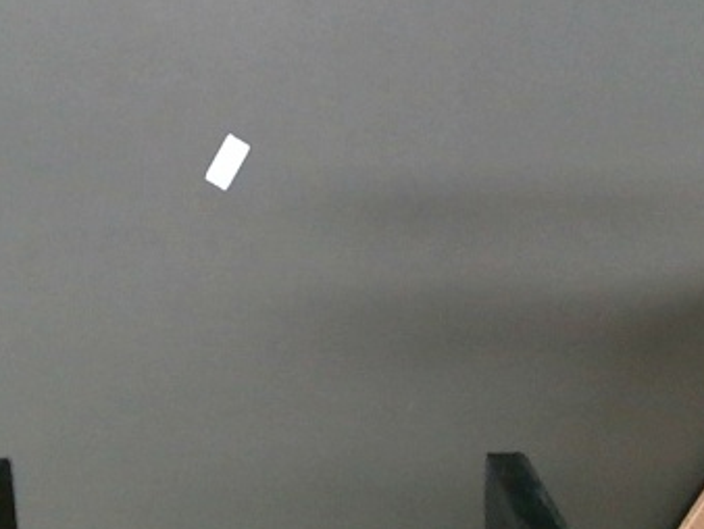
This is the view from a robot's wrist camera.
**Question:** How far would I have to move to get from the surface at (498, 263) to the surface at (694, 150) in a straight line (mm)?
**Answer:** 155 mm

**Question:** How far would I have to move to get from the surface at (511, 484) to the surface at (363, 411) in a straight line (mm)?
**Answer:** 504 mm

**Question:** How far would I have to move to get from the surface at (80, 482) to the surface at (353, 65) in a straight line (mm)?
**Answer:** 383 mm

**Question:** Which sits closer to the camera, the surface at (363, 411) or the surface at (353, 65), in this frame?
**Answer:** the surface at (353, 65)

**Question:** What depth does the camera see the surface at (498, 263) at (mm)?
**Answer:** 593 mm

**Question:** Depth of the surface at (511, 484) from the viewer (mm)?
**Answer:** 131 mm

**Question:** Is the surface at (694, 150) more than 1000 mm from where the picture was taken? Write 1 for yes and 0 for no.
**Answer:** 0

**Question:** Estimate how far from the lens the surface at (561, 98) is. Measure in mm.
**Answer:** 554 mm

